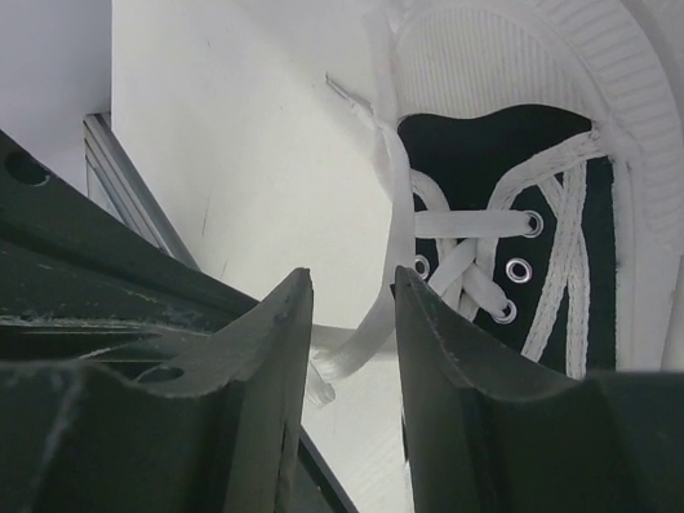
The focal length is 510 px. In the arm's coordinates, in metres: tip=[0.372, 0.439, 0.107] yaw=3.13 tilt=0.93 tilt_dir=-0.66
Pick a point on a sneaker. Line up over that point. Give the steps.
Sneaker: pixel (524, 115)
Spot straight below the gripper: (411, 252)
Gap right in the picture ≈ 0.021 m
Gap up in the picture ≈ 0.044 m
Picture right, in the arm's axes = (cos(yaw), sin(yaw)) = (cos(3.13), sin(3.13)) = (-1.000, 0.012)
Picture up, in the arm's axes = (-sin(yaw), cos(yaw)) = (-0.012, -1.000)
Move = gap right * picture right + gap up * picture up = 0.021 * (-1.000, 0.012) + 0.044 * (-0.012, -1.000) = (-0.022, -0.044) m
New position = tip + move = (0.372, 0.439) + (-0.022, -0.044) = (0.350, 0.395) m
Distance to move = sqrt((-0.022)^2 + (-0.044)^2) = 0.049 m
Lined up before moving (within 0.02 m)? 0.049 >= 0.02, so no
